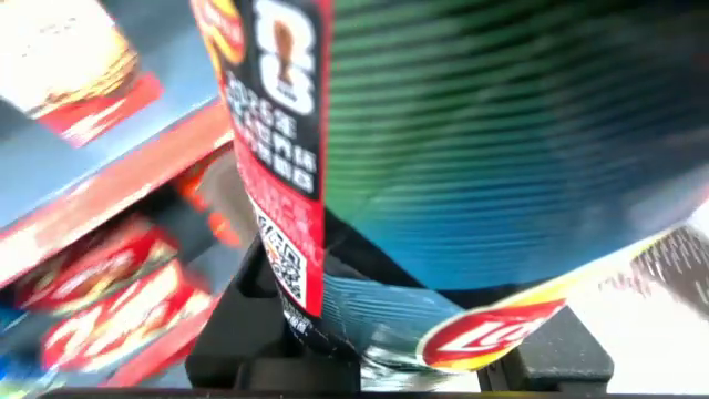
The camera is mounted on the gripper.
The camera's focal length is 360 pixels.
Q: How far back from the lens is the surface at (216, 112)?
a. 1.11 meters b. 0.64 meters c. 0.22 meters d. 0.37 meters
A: d
